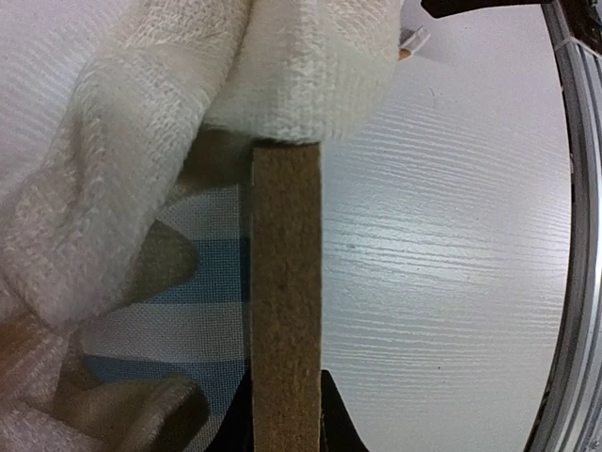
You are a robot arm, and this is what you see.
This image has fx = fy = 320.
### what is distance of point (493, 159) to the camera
195 mm

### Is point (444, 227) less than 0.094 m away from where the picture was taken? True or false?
false

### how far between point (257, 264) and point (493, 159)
203 mm

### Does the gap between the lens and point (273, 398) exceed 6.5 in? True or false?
false

